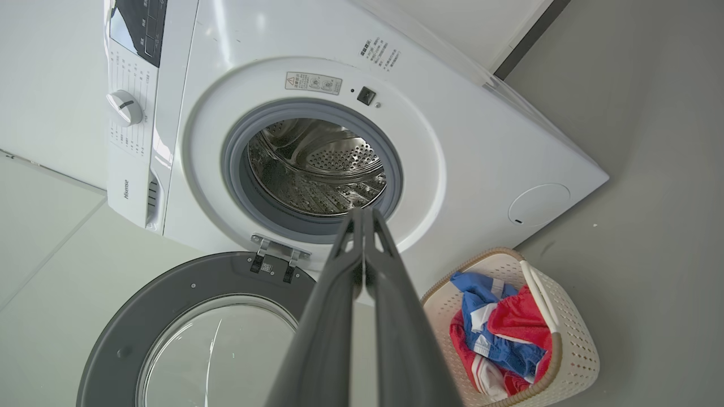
depth to pixel <59, 282> (metres) ... 0.837
the washing machine door at <187, 334> camera range (metres) ... 0.506
spatial distance the washing machine door at <187, 334> to pixel <460, 351> (metres) ... 0.519
3D dist pixel <340, 103> to pixel <582, 273> (metres) ... 0.535
range to pixel <217, 79> (metres) ... 0.401
